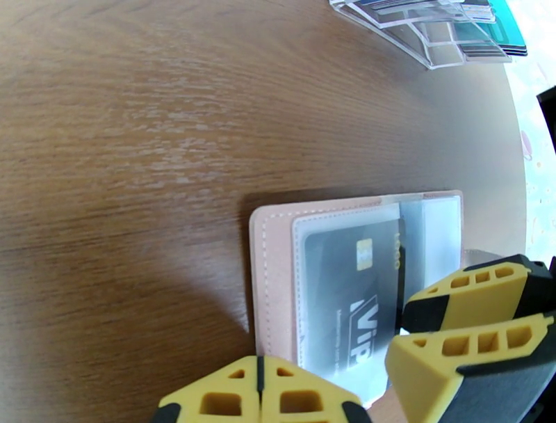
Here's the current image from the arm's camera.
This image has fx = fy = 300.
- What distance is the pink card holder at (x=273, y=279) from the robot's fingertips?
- Roughly 3.1 cm.
